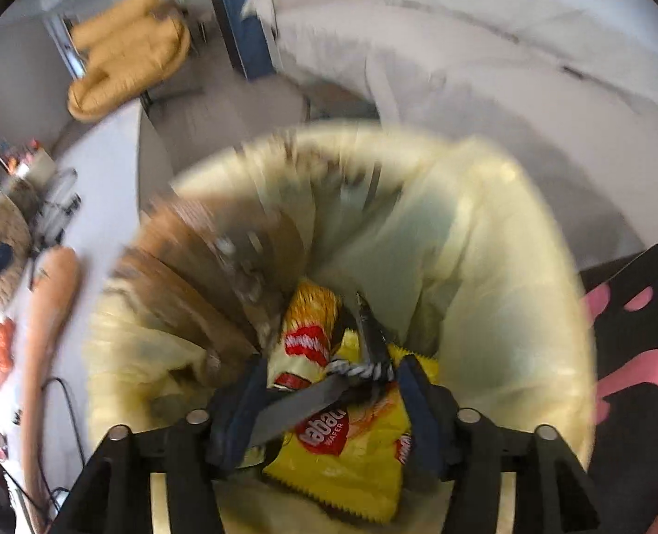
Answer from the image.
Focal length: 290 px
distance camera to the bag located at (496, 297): 4.4 inches
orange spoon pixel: can't see any orange spoon
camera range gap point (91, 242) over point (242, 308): 6.3 inches
